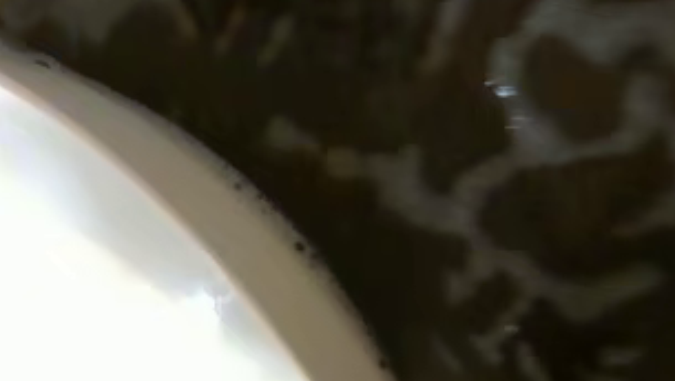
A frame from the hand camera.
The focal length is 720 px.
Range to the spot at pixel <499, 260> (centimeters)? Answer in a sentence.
The camera is separated from the spot at pixel <499, 260> by 9.2 cm.
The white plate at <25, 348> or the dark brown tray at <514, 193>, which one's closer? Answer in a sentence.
Weighing the dark brown tray at <514, 193> against the white plate at <25, 348> for camera distance, the nearer is the dark brown tray.
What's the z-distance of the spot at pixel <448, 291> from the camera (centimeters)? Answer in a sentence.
The range from the camera to the spot at pixel <448, 291> is 9.8 cm.
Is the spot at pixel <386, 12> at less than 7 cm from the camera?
nope
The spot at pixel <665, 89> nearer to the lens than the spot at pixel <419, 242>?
yep
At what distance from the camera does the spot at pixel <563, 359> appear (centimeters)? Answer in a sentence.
Along the camera's viewing axis, the spot at pixel <563, 359> is 9.1 cm out.
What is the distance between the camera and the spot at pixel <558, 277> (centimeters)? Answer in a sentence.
The distance from the camera to the spot at pixel <558, 277> comes out to 8.8 cm.
